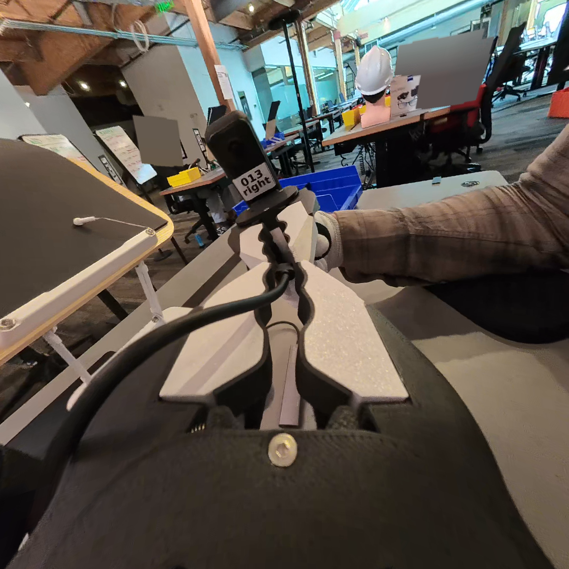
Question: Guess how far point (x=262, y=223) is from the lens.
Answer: 0.7 ft or so.

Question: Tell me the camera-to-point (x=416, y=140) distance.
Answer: About 6.6 ft from the camera.

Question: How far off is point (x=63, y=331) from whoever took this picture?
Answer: It's 7.2 ft away.

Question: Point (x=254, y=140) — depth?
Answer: Close to 0.7 ft.

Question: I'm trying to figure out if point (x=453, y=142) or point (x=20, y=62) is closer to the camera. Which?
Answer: It's point (x=453, y=142).

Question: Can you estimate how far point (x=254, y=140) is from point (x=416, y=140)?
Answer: Estimated: 7.9 ft.

